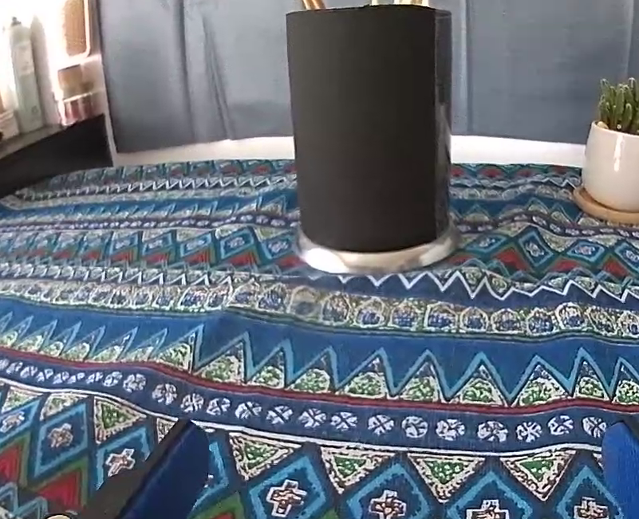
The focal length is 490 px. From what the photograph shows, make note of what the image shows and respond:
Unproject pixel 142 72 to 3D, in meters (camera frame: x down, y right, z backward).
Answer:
(-0.299, -0.292, -0.717)

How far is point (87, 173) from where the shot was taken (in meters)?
0.656

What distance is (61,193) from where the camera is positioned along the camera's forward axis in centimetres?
59.5

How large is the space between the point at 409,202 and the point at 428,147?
37 millimetres

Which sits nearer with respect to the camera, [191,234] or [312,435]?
[312,435]

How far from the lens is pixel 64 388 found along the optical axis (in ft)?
0.757

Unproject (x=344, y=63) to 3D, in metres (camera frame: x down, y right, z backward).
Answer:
(-0.111, 0.011, -0.264)

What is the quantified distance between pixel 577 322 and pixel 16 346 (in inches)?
13.29

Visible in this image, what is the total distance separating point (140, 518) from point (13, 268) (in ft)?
1.327

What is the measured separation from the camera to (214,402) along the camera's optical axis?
0.707 feet

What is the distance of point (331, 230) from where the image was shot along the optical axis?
31.7 centimetres

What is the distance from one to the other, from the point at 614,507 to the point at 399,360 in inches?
4.73

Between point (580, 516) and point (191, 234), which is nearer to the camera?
point (580, 516)

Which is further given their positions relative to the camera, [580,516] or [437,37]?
[437,37]

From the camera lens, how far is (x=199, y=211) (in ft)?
1.475

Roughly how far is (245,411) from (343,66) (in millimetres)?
190

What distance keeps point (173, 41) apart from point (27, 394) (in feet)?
1.978

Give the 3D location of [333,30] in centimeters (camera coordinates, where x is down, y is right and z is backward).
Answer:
(-12.9, 0.4, -25.7)

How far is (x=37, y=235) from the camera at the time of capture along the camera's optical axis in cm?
45.7

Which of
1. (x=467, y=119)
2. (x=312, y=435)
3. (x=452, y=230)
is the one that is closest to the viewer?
(x=312, y=435)

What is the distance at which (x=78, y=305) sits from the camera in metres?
0.308

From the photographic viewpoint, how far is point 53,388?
0.760ft

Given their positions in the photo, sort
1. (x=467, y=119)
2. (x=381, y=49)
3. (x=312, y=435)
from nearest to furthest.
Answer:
(x=312, y=435) → (x=381, y=49) → (x=467, y=119)
